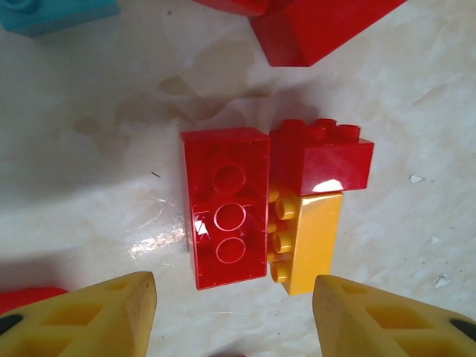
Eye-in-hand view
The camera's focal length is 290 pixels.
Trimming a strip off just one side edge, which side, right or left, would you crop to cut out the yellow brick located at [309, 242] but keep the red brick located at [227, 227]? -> right
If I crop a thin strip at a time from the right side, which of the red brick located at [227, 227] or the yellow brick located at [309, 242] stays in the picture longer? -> the red brick
